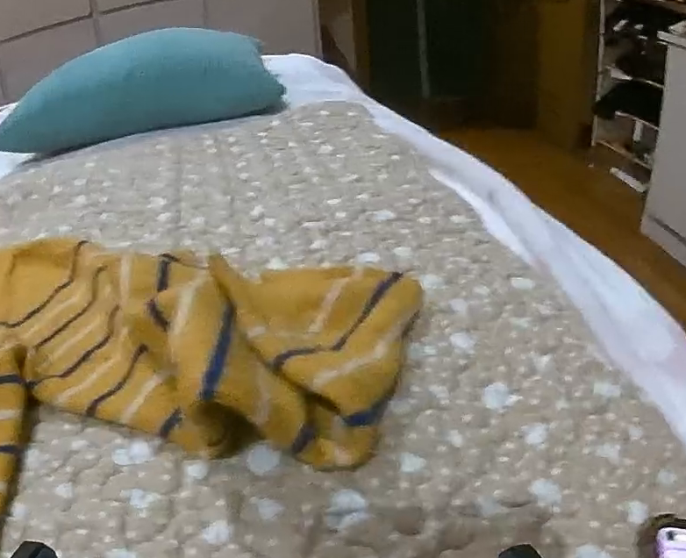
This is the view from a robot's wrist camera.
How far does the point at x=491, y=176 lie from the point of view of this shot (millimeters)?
Approximately 442 millimeters
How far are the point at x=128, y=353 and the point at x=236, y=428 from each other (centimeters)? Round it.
Approximately 8 centimeters
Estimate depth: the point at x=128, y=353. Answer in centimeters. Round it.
Approximately 26 centimeters
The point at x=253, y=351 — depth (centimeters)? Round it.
Approximately 22 centimeters
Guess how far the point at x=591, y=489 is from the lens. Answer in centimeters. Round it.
Approximately 19 centimeters
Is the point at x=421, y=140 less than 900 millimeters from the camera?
Yes
